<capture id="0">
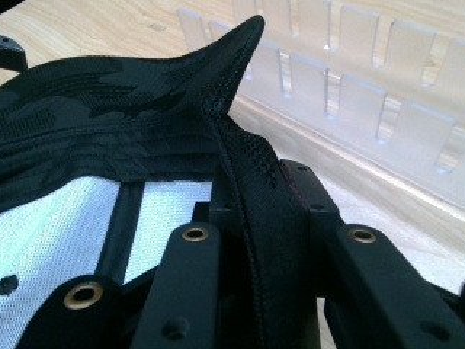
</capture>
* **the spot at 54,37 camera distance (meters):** 0.386
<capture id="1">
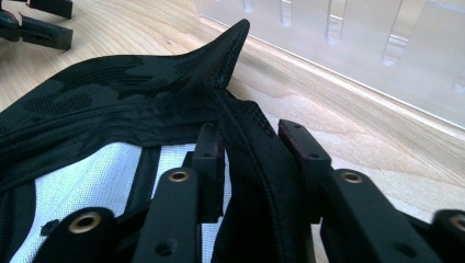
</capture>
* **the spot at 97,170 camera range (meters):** 0.159
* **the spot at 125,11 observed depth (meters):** 0.285
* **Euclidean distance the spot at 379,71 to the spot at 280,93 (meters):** 0.067
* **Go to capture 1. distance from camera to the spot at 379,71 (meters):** 0.157
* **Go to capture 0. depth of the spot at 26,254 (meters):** 0.177
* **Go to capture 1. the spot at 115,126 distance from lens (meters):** 0.176
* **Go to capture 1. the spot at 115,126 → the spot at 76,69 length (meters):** 0.074
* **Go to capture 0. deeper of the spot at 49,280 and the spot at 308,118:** spot at 308,118
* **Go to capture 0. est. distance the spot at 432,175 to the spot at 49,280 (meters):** 0.235
